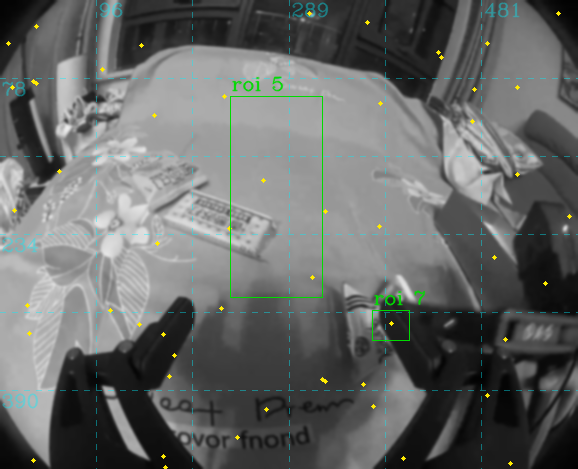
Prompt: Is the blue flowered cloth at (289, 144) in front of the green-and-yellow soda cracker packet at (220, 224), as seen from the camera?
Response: No.

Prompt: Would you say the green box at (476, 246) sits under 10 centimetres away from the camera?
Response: No.

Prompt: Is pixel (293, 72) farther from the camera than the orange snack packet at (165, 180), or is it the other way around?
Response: pixel (293, 72)

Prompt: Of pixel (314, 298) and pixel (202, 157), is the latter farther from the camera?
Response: Yes.

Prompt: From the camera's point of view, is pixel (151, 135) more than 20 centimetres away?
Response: Yes.

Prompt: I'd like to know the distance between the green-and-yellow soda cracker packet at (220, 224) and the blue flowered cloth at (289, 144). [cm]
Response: 27.9

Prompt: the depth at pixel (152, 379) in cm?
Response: 5.8

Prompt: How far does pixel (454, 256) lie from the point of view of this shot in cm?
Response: 27.5

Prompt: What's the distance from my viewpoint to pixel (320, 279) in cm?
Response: 19.8

